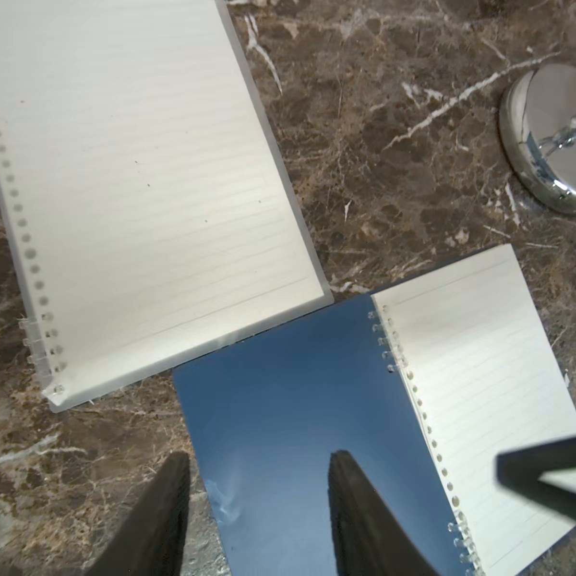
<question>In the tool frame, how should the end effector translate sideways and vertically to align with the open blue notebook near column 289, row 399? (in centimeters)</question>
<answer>right: 2 / down: 7</answer>
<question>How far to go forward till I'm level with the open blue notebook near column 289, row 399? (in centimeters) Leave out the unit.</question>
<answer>10</answer>
